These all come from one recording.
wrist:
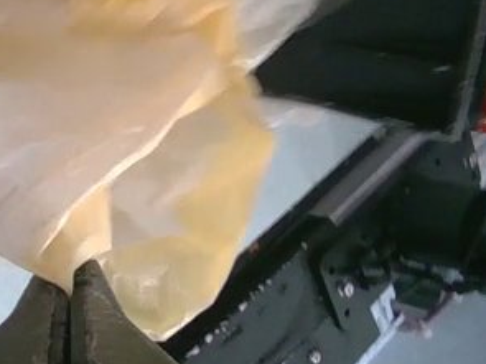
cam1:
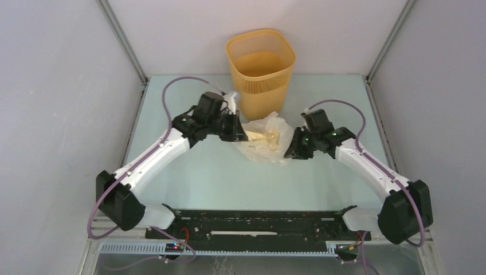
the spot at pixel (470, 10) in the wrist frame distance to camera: 9 inches
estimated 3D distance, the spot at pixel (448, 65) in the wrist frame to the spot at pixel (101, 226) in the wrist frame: 6 inches
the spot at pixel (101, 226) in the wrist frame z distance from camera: 5 inches
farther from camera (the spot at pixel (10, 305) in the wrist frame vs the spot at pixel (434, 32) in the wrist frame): The spot at pixel (10, 305) in the wrist frame
